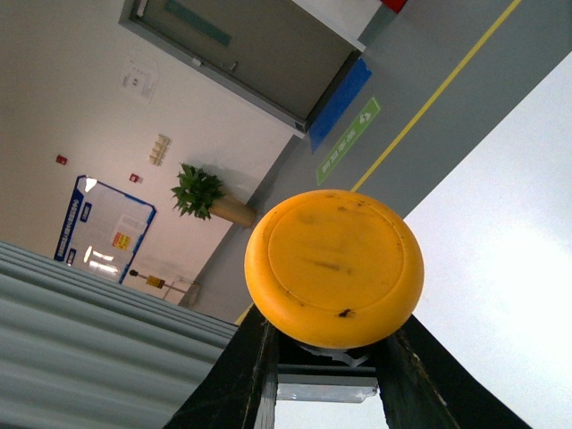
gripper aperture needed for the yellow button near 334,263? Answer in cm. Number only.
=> 3.7
